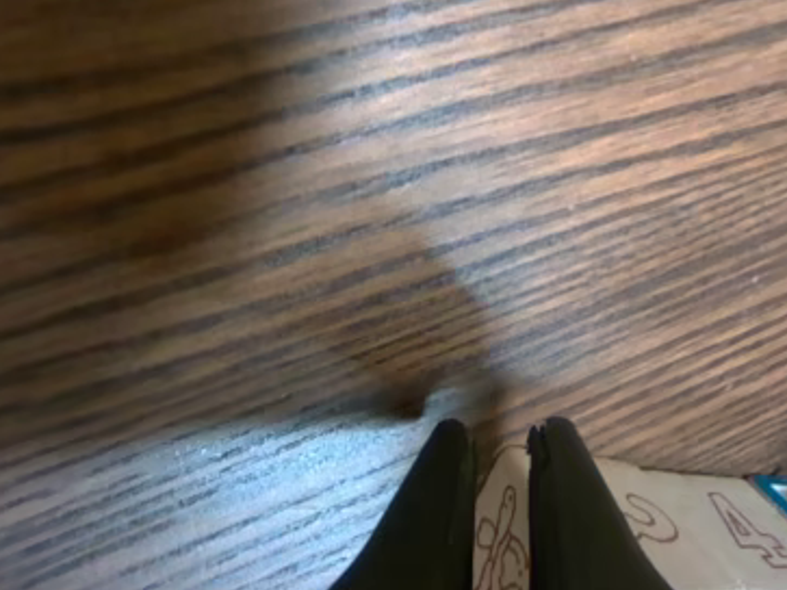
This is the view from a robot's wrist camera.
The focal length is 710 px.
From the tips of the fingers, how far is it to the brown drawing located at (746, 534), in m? 0.055 meters.
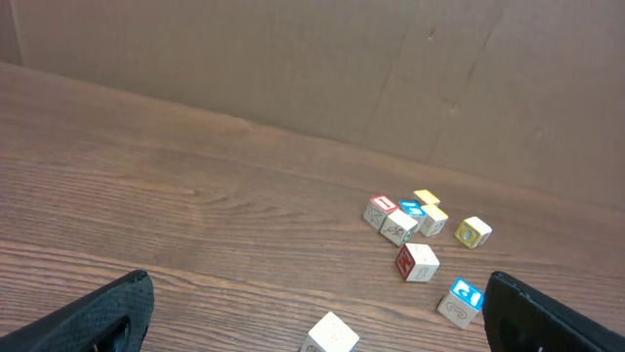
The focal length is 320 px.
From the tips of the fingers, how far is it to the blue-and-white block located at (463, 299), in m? 0.267 meters.
